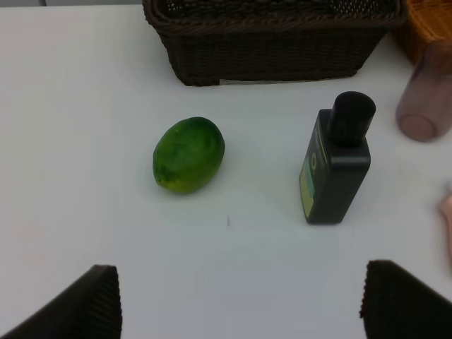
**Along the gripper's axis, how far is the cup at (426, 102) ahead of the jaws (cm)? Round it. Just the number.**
35

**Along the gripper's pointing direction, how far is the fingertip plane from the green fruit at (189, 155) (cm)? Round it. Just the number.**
26

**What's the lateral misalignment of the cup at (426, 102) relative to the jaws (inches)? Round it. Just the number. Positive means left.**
-8

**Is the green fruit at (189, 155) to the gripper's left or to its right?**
left

